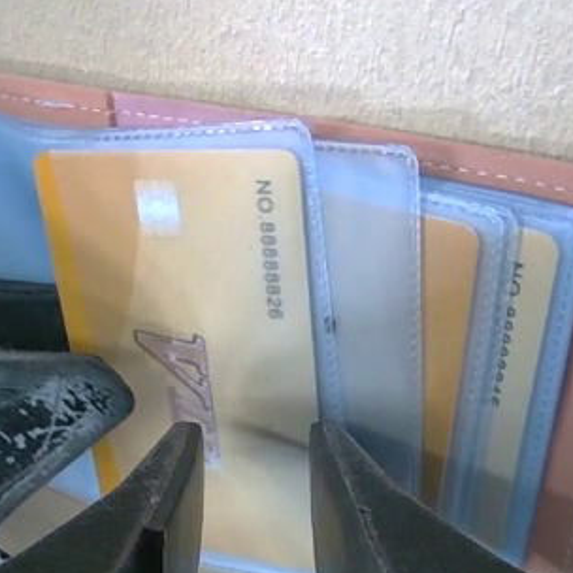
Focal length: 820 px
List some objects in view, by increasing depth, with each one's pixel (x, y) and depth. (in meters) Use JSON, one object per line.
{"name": "yellow card", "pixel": [536, 255], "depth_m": 0.118}
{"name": "yellow card", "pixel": [451, 247], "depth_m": 0.124}
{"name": "yellow card", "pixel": [185, 272], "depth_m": 0.150}

